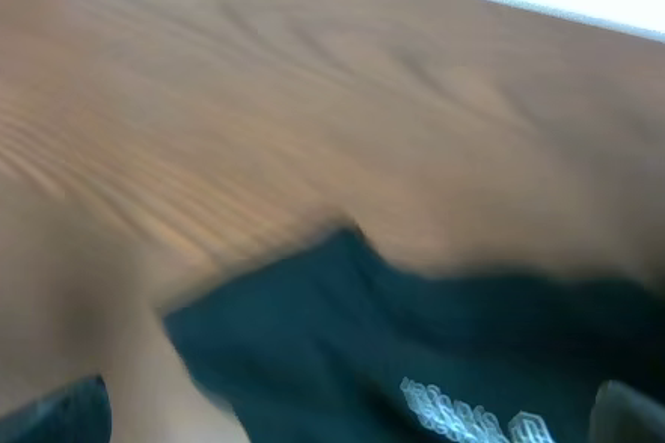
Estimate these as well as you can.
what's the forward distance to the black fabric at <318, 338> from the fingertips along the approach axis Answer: 0.208 metres
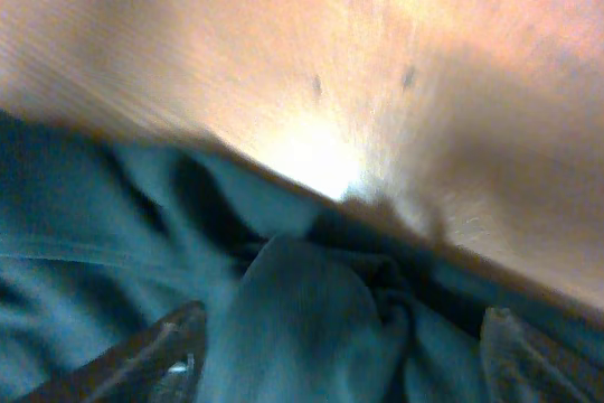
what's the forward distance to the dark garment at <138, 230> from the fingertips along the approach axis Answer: 0.064 metres
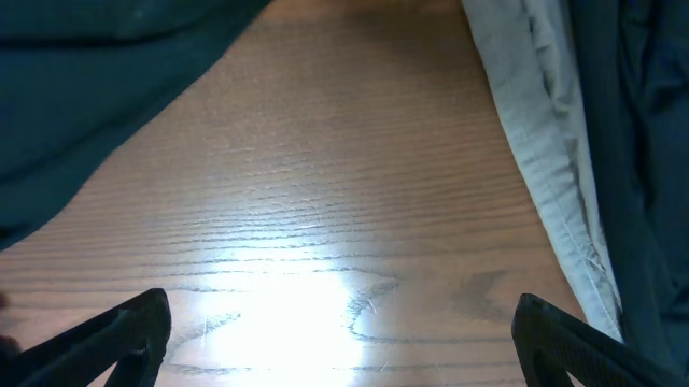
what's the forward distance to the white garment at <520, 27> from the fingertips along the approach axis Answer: 0.167 metres
